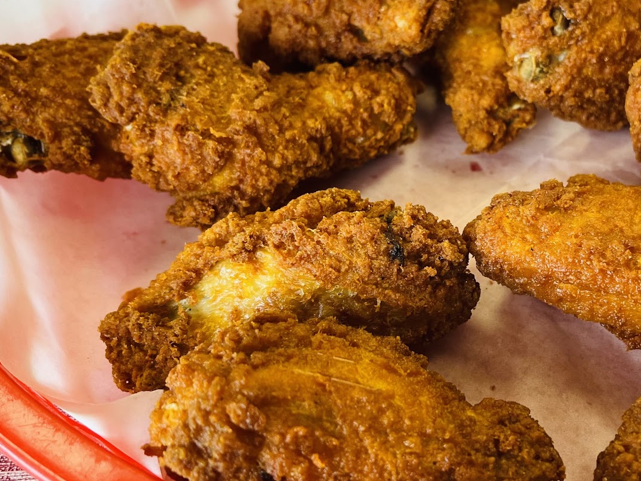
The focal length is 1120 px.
Query: depth from camera for the chicken wing flat @ (336, 426)
Use a full sentence.
Result: The chicken wing flat @ (336, 426) is at a depth of 22 cm.
